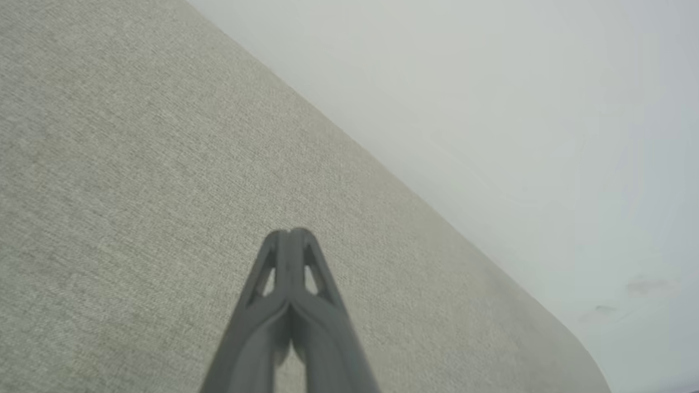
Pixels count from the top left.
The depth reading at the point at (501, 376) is thirty-seven centimetres.
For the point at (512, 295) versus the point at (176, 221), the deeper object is the point at (512, 295).
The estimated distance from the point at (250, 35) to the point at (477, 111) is thirty-five centimetres.
